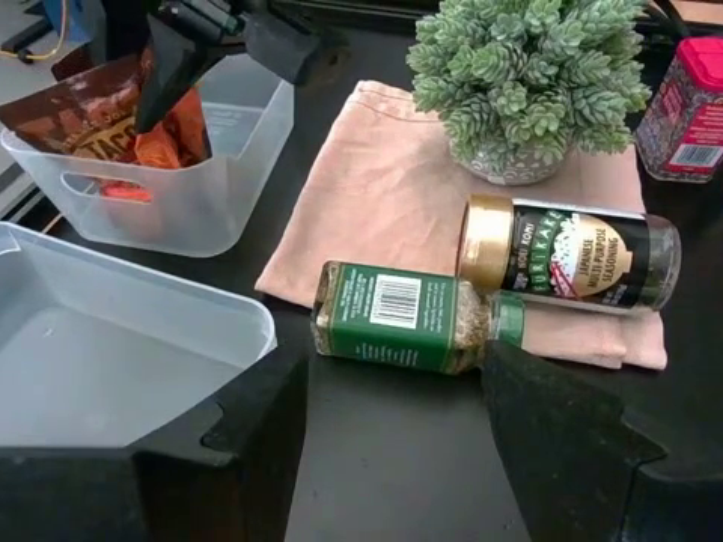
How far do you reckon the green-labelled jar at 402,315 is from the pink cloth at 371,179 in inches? 6.1
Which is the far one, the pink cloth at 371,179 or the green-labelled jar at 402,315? pink cloth
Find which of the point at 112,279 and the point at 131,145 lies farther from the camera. point at 131,145
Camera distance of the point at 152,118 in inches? 10.3
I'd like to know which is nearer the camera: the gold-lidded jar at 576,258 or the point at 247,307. point at 247,307
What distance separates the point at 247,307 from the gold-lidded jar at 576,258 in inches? 6.8
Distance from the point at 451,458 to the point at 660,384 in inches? 5.0
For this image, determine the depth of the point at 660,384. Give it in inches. 10.8
